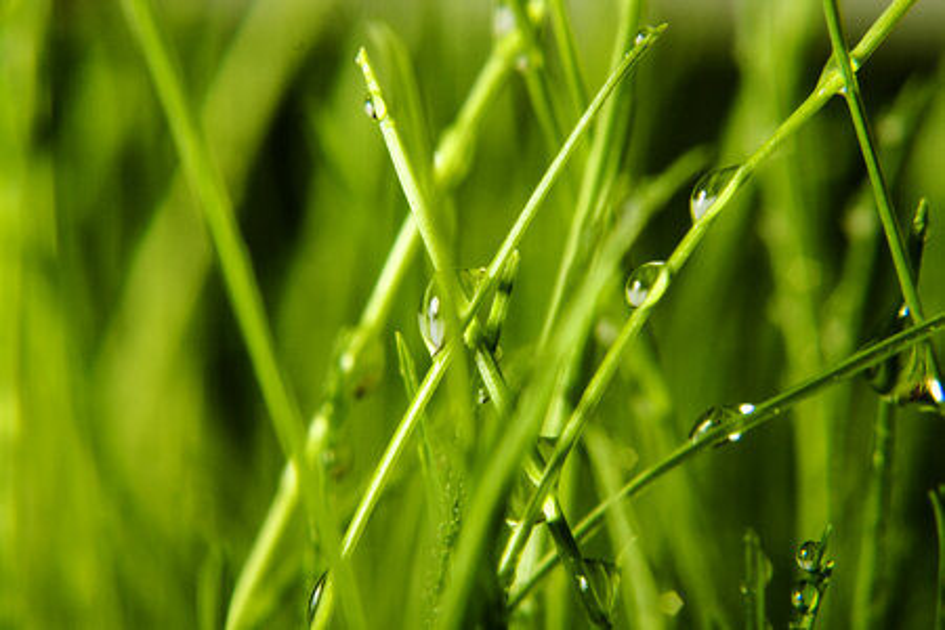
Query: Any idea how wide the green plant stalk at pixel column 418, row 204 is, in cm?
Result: 0.1 cm.
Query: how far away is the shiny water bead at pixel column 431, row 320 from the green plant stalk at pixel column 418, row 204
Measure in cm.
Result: 0.7 cm.
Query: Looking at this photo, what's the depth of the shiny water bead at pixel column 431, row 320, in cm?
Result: 8.1 cm.
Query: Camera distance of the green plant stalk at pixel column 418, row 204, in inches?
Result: 3.0 in.
